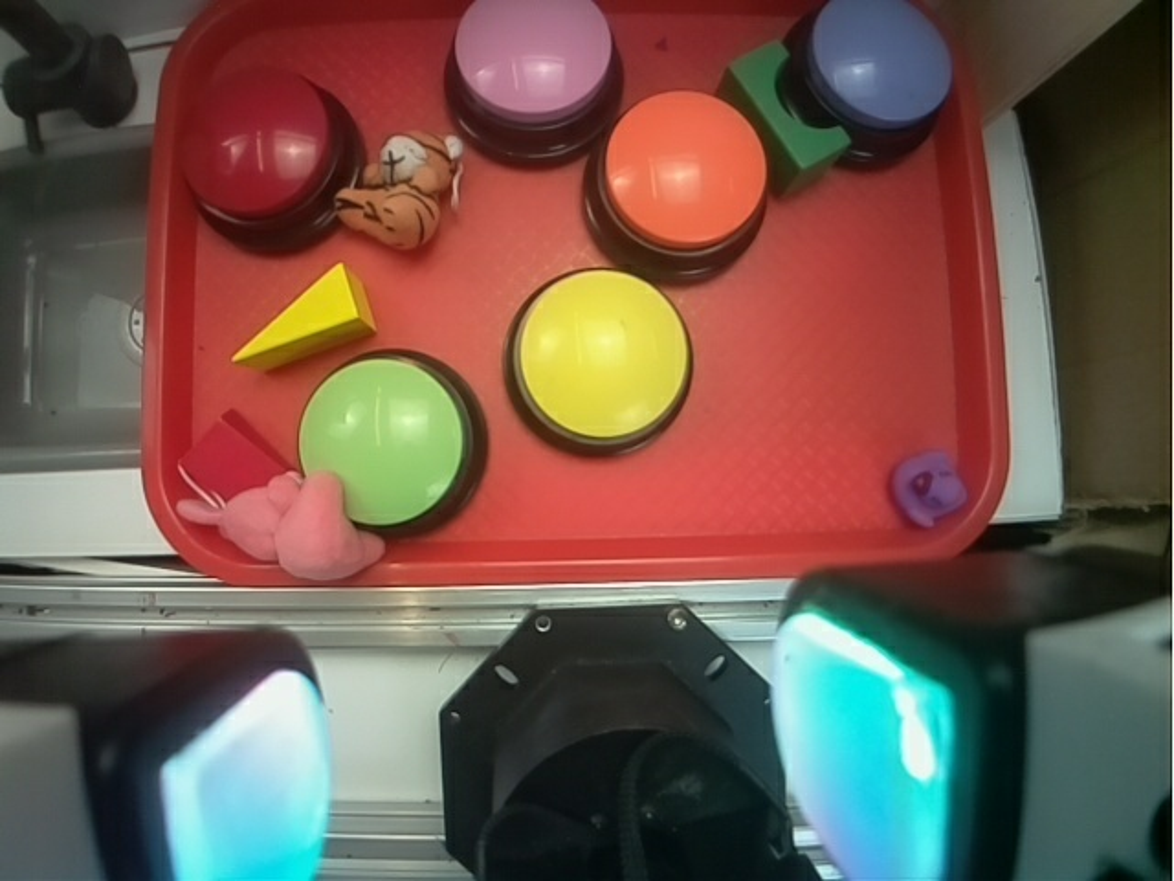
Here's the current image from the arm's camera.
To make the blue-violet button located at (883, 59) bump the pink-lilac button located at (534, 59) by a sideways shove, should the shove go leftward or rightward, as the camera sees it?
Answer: leftward
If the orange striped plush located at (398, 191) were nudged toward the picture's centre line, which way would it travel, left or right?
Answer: right
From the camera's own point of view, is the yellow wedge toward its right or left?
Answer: left
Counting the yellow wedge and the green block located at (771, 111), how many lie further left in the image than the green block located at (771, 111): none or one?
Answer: one
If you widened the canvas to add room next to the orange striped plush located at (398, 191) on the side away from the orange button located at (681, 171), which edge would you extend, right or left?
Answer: left
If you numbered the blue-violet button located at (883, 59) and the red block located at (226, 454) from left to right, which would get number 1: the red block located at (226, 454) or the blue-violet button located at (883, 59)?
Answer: the red block
